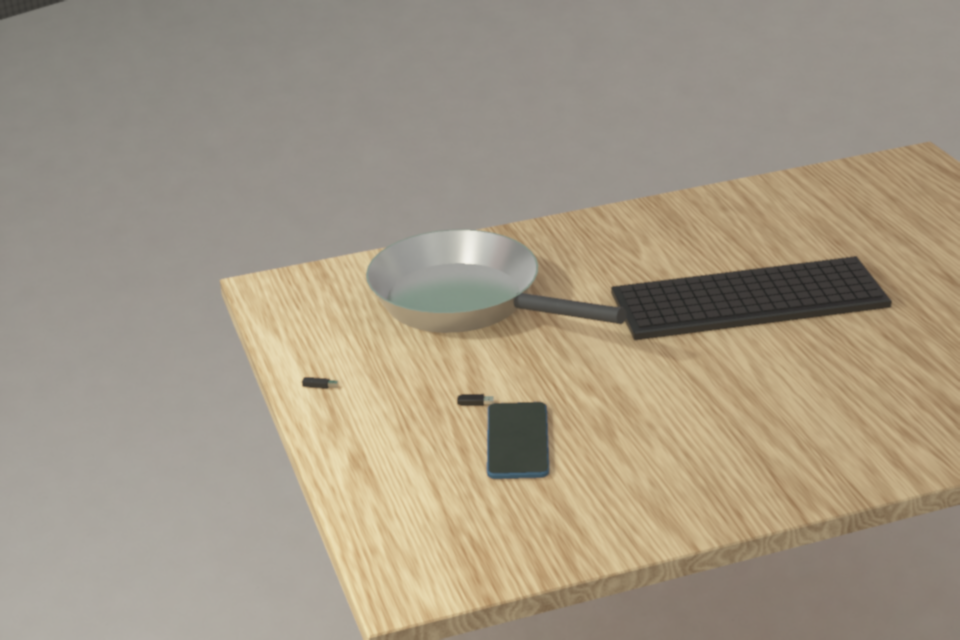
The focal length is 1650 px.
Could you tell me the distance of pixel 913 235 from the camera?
2.406 m

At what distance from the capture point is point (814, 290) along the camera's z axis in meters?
2.248

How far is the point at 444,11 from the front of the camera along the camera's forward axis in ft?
16.845

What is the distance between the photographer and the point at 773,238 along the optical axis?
2.418m

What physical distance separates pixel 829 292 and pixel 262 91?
8.872ft

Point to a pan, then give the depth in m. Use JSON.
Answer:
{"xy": [466, 282], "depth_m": 2.337}

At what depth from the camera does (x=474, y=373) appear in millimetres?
2137

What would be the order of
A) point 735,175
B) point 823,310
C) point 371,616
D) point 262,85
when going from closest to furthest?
point 371,616, point 823,310, point 735,175, point 262,85

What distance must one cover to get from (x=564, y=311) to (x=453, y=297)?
0.203 m

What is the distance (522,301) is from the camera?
7.250ft

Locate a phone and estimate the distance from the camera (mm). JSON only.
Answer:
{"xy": [517, 440], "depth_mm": 1987}

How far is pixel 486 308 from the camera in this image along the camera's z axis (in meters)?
2.193

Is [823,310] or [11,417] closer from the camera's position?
[823,310]

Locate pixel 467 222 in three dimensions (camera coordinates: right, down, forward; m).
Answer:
(-0.030, -0.230, 3.890)

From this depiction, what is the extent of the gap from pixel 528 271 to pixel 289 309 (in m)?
0.338

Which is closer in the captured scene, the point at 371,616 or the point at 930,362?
the point at 371,616

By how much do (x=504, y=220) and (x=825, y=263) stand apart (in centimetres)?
164.4

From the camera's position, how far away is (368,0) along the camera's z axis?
5.253 metres

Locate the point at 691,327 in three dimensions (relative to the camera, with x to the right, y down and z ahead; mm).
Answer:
(281, 10, 2191)
